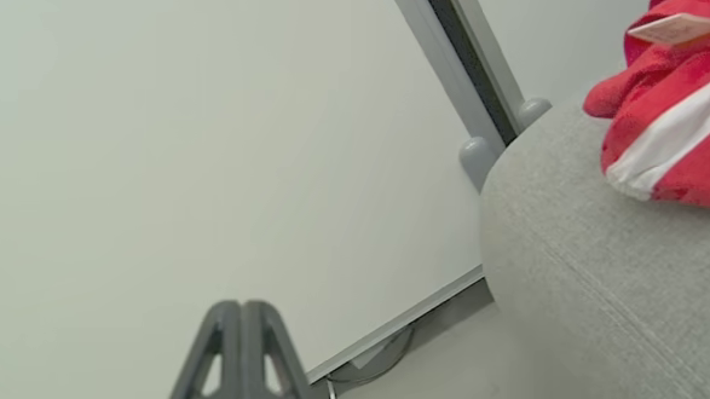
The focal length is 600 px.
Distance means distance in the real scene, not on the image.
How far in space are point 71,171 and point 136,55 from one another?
6.12 inches

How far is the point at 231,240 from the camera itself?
746mm

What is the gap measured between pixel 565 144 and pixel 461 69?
1.100ft

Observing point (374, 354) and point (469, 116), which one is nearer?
point (469, 116)

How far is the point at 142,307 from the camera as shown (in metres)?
0.747

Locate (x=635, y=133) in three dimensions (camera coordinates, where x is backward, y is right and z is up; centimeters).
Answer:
(-30.3, 12.6, 2.8)

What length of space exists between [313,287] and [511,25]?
1.268ft

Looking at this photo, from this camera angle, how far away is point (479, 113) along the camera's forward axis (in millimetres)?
775

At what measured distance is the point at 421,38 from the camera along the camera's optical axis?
0.724 m

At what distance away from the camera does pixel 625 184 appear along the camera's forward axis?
31.4 centimetres

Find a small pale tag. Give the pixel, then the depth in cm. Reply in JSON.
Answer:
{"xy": [668, 29], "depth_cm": 30.6}

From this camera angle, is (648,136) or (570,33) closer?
(648,136)

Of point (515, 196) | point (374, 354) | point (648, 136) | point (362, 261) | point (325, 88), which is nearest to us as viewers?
point (648, 136)

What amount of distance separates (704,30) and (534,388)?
0.530 metres

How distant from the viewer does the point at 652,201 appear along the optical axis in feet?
1.106

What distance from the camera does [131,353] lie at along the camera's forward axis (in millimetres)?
765

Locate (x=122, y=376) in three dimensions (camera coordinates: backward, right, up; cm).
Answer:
(-77.4, -32.5, -24.6)

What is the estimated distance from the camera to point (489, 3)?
2.394 feet
